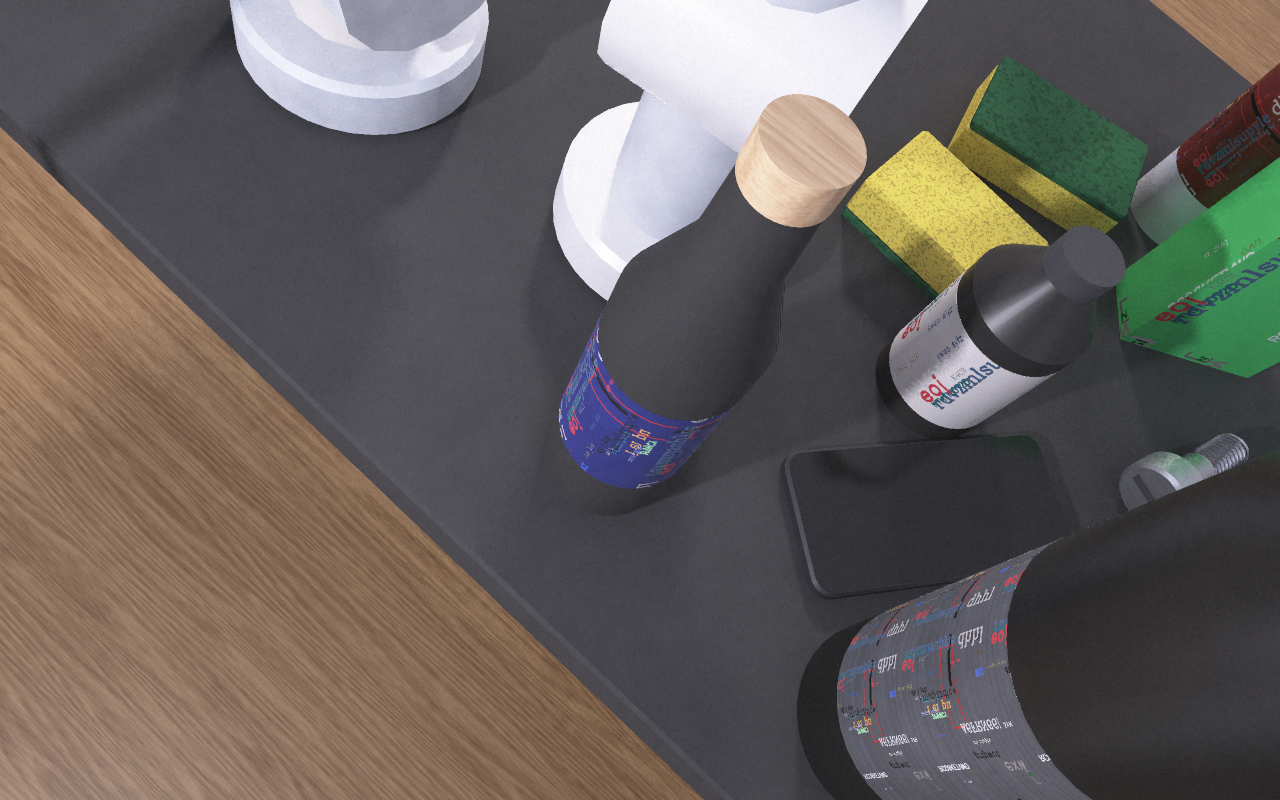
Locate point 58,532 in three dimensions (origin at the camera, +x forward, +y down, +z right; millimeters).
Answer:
(926, 129, -568)

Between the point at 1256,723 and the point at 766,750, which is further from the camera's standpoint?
the point at 766,750

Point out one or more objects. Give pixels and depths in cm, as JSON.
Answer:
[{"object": "sponge", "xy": [933, 215], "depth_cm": 51.9}]

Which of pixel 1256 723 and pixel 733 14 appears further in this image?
pixel 733 14

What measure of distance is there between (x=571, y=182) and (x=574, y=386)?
0.134 metres

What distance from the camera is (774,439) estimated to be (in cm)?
47.3

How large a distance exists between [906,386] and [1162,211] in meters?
0.248

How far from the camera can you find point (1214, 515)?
0.226 metres

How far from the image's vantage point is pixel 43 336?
3.273 ft

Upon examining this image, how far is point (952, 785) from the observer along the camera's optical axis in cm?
32.5

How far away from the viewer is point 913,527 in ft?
1.524

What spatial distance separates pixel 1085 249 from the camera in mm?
397

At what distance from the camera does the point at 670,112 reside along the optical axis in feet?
1.299

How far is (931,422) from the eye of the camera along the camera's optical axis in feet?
1.590

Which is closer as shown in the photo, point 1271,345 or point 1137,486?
point 1137,486

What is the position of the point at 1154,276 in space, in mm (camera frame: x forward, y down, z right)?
(548, -71, 297)

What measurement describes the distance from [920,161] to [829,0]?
220 millimetres

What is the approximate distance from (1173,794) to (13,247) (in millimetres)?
1161
